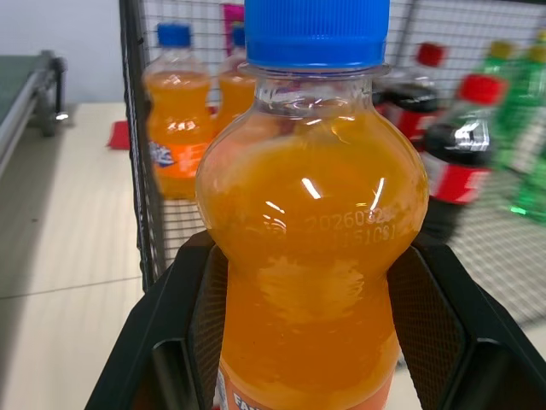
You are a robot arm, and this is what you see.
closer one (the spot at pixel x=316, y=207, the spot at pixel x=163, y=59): the spot at pixel x=316, y=207
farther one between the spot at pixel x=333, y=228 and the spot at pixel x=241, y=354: the spot at pixel x=241, y=354
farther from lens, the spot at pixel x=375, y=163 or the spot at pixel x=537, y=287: the spot at pixel x=537, y=287
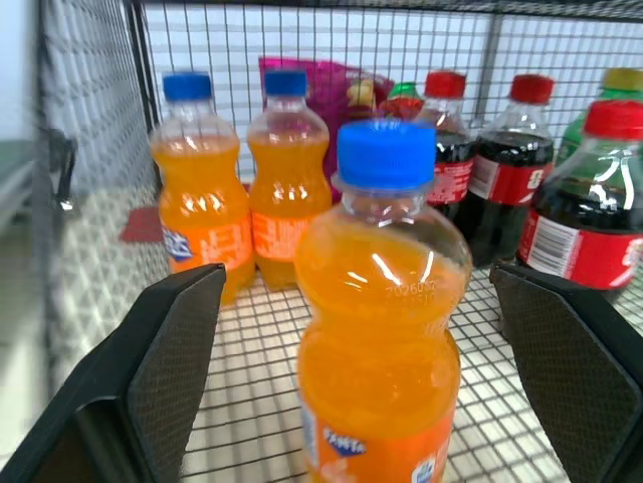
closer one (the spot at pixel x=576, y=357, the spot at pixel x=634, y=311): the spot at pixel x=576, y=357
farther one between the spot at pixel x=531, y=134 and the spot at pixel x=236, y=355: the spot at pixel x=531, y=134
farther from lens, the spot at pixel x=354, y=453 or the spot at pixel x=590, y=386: the spot at pixel x=354, y=453
